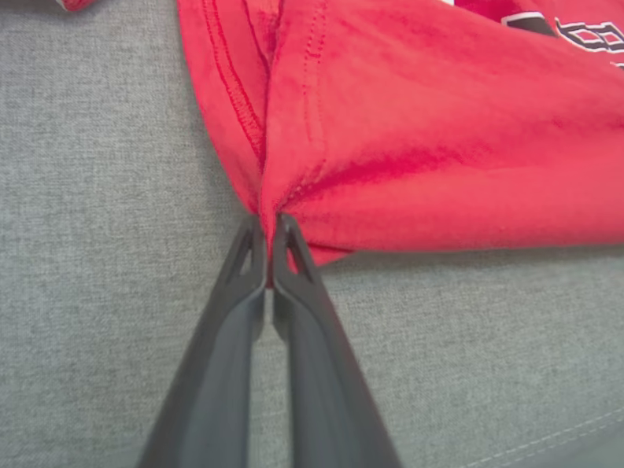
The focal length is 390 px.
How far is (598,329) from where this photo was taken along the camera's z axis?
19.1 cm

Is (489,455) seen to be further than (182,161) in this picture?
Yes

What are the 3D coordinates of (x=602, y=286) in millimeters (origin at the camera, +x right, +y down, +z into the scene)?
(134, 24, 197)

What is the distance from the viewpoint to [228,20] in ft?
0.520

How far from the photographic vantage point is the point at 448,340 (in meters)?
0.162

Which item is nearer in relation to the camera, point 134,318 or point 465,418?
point 134,318

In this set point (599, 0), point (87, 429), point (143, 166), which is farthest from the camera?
point (599, 0)

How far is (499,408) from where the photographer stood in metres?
0.166

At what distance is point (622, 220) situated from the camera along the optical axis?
19.5 centimetres

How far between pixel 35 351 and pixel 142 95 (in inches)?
3.86

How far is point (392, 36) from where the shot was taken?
0.168m

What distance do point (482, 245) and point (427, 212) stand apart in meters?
0.033

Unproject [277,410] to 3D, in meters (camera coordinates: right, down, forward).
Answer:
(-0.012, 0.059, 0.131)

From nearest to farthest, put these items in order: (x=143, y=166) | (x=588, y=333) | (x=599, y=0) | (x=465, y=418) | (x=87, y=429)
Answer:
1. (x=87, y=429)
2. (x=143, y=166)
3. (x=465, y=418)
4. (x=588, y=333)
5. (x=599, y=0)

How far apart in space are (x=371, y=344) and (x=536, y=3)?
0.219 meters

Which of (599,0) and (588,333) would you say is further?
(599,0)

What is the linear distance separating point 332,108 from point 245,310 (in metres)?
0.095

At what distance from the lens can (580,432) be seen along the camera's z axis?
0.588 ft

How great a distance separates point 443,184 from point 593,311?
0.097 meters

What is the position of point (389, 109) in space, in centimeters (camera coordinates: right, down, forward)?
(3.0, -4.9, 15.4)

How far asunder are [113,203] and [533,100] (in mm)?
187

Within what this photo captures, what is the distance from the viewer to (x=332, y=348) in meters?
0.070

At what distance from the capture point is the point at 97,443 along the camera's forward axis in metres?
0.112
